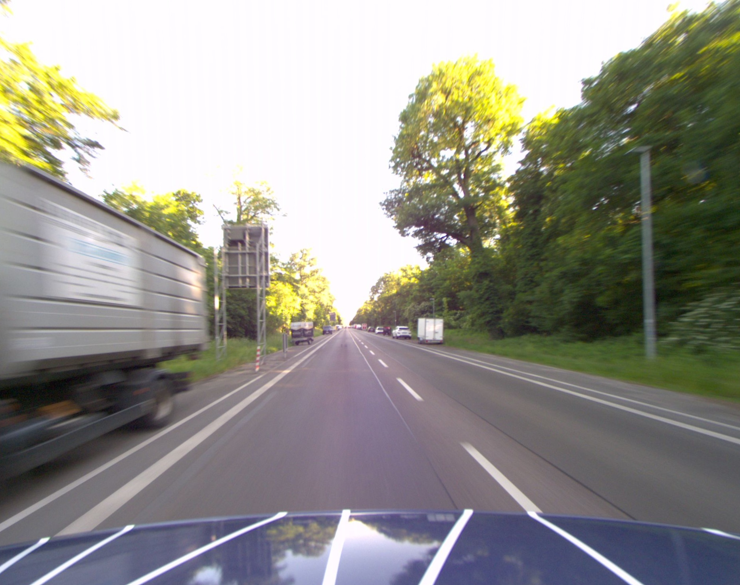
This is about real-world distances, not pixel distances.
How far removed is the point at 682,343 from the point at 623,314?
4.20m

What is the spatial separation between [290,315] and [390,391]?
5283cm

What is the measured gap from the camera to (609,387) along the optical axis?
1028 cm

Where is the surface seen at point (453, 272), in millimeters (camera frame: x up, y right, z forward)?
(2808, 12355, 55965)

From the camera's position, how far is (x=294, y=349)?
86.7ft

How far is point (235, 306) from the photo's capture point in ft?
103

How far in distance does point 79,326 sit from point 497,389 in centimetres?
876

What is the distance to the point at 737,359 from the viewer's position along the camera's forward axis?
12326 mm

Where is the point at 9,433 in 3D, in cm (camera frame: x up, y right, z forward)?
(-149, -383, 345)

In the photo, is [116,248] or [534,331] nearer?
[116,248]

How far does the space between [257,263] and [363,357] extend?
284 inches

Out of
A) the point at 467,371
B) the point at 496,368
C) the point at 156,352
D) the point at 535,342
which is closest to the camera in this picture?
the point at 156,352

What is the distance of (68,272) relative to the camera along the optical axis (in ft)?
12.6

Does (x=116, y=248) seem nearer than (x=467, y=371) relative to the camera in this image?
Yes

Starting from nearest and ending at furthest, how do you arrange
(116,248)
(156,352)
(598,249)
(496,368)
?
1. (116,248)
2. (156,352)
3. (496,368)
4. (598,249)

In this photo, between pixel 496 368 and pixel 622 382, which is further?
pixel 496 368

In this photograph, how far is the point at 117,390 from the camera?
16.5 feet

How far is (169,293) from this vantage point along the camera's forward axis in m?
6.15

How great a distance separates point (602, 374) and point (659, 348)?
17.5 ft

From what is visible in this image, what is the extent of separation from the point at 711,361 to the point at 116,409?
17.3 metres

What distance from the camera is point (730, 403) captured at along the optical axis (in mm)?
8110

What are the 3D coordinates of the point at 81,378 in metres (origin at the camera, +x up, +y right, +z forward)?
(-1.05, -3.51, 4.07)

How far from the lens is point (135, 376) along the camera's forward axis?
6152 millimetres
